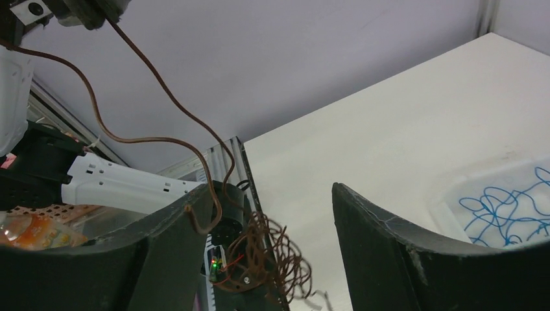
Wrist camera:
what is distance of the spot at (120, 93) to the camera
About 622 mm.

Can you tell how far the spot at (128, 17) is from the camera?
Its depth is about 532 mm.

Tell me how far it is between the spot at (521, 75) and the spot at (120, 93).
Estimated: 873 mm.

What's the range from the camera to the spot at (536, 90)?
558 mm or so.

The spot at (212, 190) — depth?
440 mm from the camera.

